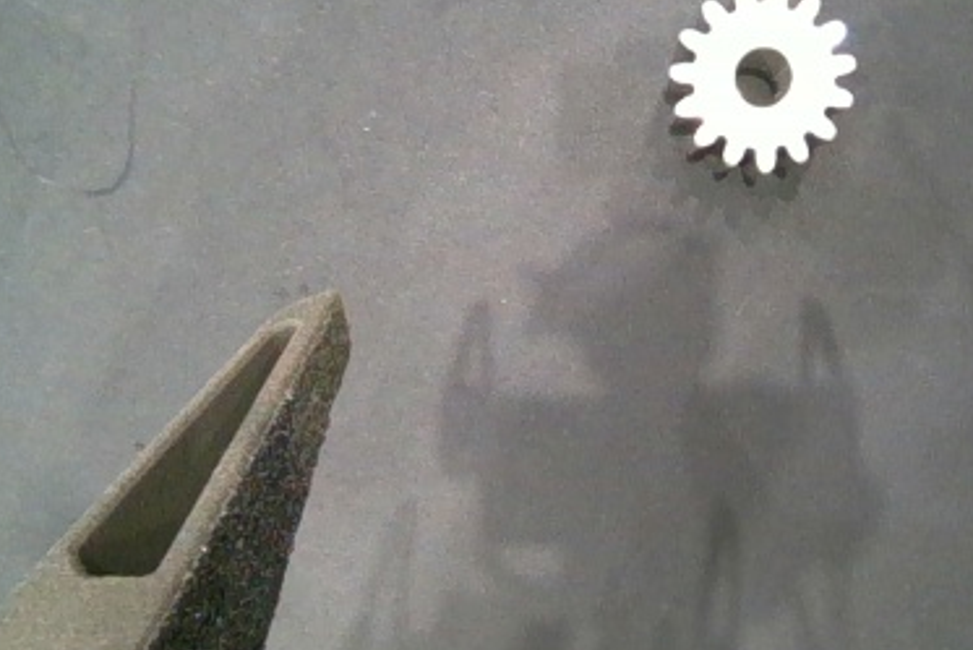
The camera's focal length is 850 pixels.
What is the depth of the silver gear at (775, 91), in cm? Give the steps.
Actual size ≈ 4.6 cm
Endpoints: (701, 10), (817, 137)
Size in the image = √((817 - 701)² + (137 - 10)²) = 172 px
Distance from the camera = focal length · actual size / size in the image = 850 · 4.6 / 172 = 22.7 cm
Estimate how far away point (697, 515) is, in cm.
27.5
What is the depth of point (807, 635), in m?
0.28
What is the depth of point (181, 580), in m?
0.08
